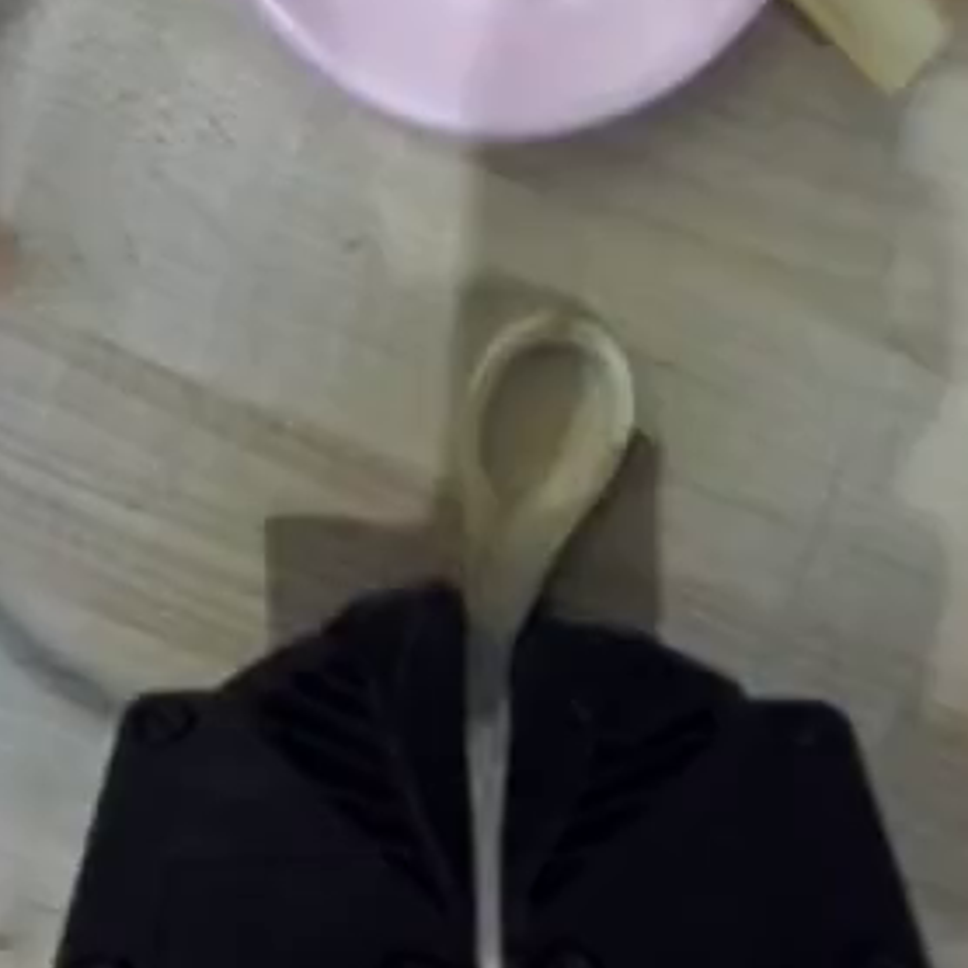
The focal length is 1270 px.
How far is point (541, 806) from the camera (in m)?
0.154
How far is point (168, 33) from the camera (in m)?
0.173
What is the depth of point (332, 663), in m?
0.170
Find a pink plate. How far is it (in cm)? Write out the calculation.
Pixel: (503, 26)
Endpoints: (280, 29), (739, 29)
Span in pixels = 739 − 280 = 459 px
Real span ≈ 5.8 cm
Depth = focal length × real span / span in pixels = 1270 × 5.8 / 459 = 16.0 cm
